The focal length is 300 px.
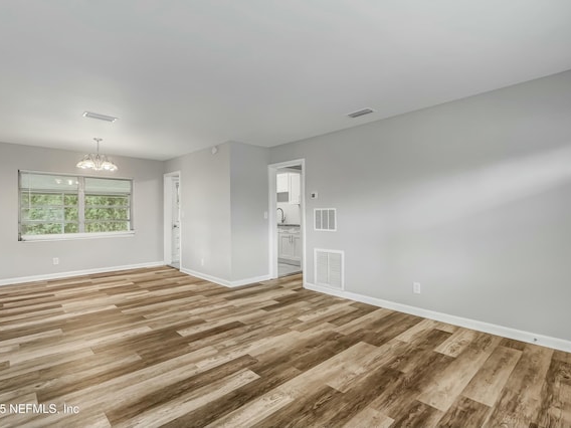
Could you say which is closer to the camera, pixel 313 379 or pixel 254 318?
pixel 313 379

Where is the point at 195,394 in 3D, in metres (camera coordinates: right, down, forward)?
(-0.65, 1.30, 2.19)

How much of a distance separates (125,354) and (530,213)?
13.6 feet

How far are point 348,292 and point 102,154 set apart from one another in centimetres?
579

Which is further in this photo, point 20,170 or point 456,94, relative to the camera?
point 20,170

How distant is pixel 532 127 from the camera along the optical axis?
115 inches

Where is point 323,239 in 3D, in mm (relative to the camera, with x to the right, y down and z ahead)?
(622, 422, 4926)

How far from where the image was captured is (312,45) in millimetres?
2315

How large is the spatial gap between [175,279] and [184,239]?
40.0 inches

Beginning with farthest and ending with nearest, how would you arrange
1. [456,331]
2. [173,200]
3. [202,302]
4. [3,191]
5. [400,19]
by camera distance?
[173,200] → [3,191] → [202,302] → [456,331] → [400,19]

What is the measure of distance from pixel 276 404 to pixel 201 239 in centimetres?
440

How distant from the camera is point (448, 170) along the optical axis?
136 inches

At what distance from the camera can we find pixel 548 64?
2627mm

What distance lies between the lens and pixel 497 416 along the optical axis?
1911mm

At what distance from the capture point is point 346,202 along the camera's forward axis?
456 centimetres

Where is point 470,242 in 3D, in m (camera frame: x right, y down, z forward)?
(2.06, 0.32, 3.29)

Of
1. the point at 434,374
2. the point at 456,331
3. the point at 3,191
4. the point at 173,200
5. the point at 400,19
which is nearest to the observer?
the point at 400,19

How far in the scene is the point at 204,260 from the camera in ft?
19.7

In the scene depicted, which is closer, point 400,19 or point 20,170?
point 400,19

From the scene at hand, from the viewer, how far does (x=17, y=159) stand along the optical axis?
567 cm

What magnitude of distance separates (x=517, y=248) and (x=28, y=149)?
7.87m

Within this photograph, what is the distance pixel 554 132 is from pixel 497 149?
1.52ft

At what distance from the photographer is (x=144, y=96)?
3298 mm
